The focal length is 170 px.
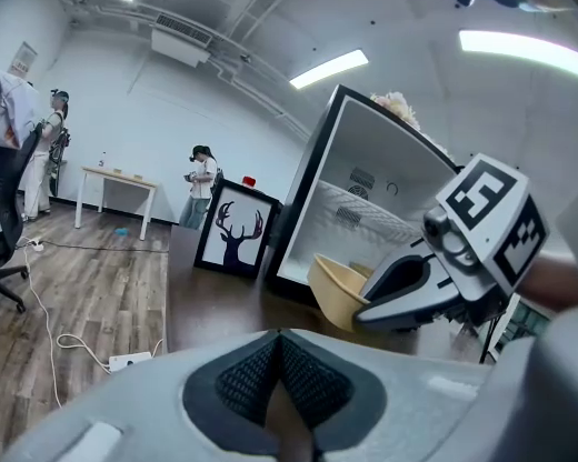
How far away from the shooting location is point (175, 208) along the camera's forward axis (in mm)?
2635

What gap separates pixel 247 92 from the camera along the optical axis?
8.637 feet

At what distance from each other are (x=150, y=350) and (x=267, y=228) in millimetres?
995

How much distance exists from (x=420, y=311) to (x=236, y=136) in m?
3.526

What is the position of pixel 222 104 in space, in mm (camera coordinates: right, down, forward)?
(-1169, -2344, 2602)

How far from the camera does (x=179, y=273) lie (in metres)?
0.279

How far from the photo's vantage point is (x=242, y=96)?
273.1 centimetres

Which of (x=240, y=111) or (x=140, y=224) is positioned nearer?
(x=140, y=224)

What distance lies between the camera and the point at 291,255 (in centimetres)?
53.5

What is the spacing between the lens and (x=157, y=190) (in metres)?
2.382

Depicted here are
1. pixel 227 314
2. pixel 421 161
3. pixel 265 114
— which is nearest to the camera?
pixel 227 314

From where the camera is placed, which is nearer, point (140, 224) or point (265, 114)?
point (140, 224)

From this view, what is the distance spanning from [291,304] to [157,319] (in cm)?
112.2

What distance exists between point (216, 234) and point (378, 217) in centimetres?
43.4

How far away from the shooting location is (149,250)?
65.45 inches

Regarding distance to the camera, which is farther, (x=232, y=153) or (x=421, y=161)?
(x=232, y=153)

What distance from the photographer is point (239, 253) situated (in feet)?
1.241

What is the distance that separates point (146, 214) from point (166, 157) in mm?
1150

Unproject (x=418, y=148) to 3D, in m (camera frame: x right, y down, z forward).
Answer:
(0.329, -0.217, 0.355)

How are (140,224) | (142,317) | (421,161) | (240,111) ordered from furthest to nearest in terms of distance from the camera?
(240,111), (140,224), (142,317), (421,161)

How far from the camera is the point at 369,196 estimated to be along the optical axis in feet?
1.810

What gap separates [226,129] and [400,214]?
3260 mm

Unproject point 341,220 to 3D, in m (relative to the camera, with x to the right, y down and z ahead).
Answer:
(0.178, -0.037, 0.558)
